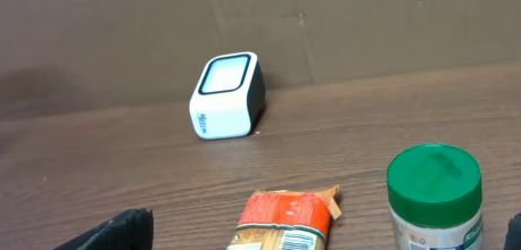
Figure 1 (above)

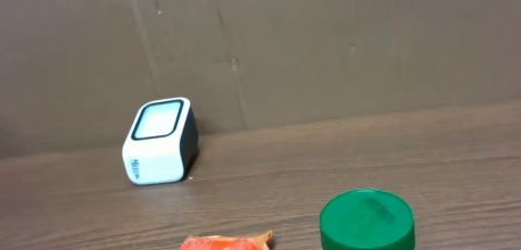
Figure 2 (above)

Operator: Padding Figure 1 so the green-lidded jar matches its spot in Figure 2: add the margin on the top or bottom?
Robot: top
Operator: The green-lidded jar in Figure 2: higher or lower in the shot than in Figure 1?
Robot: lower
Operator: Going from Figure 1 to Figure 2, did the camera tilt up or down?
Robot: up
